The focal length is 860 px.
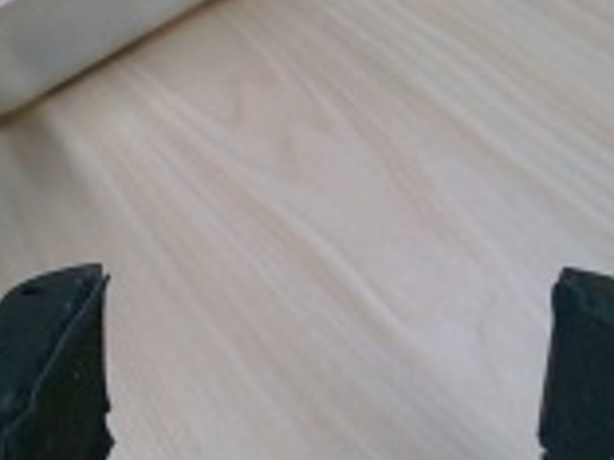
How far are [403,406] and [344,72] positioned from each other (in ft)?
0.458

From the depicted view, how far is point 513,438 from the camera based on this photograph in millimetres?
209

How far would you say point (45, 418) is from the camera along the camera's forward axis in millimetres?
75

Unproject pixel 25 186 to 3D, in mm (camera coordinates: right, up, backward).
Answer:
(-108, 17, -320)

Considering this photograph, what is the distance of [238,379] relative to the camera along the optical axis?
0.787ft

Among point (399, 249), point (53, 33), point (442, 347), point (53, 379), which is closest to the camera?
point (53, 379)

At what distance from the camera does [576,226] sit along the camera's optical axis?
0.246 meters

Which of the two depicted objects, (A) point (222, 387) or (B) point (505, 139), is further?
(B) point (505, 139)

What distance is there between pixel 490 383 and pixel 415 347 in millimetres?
22

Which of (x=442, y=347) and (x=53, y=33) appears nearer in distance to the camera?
(x=442, y=347)

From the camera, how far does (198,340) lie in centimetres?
25.2

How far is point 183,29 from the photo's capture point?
0.360 m

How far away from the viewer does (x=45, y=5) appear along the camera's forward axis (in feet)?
1.048

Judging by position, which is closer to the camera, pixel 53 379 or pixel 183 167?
pixel 53 379

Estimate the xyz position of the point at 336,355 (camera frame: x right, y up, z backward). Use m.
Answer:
(0.008, -0.035, -0.236)

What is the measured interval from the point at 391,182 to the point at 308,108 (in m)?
0.051

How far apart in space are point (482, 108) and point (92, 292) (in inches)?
8.39

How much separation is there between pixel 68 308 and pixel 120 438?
159 mm

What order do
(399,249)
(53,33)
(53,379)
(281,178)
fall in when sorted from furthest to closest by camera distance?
(53,33)
(281,178)
(399,249)
(53,379)

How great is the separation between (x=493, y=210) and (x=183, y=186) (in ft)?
0.350

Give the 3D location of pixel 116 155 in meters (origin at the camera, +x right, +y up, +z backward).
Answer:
(-0.072, 0.028, -0.318)

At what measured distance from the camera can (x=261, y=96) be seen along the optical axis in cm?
31.8

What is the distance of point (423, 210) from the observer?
0.263 meters
